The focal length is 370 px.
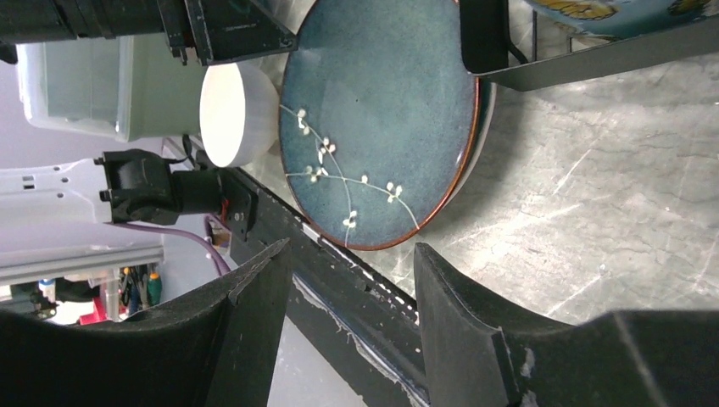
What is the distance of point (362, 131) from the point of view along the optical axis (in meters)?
0.301

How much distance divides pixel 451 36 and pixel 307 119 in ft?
0.532

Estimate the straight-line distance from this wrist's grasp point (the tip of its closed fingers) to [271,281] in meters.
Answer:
0.043

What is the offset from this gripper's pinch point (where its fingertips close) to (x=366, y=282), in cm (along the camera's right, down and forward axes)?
(0.6, 5.5, 18.6)

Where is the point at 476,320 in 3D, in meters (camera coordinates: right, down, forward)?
(0.021, 0.023, 0.070)

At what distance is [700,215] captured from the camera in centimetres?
16.9

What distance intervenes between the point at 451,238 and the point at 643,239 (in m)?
0.115

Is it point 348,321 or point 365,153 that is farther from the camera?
point 348,321

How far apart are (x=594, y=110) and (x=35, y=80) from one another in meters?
0.596

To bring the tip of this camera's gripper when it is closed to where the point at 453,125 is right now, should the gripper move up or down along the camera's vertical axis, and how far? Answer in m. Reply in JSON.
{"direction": "up", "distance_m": 0.066}

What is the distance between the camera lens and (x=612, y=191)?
0.194m

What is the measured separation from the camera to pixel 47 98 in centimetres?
45.9

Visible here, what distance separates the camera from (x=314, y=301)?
1.280ft

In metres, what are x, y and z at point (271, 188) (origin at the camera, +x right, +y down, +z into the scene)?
(-0.116, -0.016, 0.450)

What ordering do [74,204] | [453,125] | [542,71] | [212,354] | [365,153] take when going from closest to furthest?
[212,354] → [542,71] → [453,125] → [365,153] → [74,204]

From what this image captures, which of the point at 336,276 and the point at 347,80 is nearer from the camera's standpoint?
the point at 347,80

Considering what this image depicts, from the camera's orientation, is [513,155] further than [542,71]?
Yes

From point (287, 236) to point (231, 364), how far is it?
0.351 metres

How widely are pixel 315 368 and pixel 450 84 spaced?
323mm

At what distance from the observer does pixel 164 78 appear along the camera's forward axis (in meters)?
0.510

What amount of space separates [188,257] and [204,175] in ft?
0.802

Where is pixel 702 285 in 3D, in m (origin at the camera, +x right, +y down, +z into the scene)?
(0.157, 0.039, 0.170)

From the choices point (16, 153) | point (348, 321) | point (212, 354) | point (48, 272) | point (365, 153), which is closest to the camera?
point (212, 354)

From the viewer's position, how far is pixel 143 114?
512 mm

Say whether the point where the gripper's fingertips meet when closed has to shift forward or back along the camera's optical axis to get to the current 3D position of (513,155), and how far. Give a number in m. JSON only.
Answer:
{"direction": "forward", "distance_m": 0.083}

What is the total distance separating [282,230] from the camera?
0.435 metres

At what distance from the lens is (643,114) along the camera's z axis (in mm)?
183
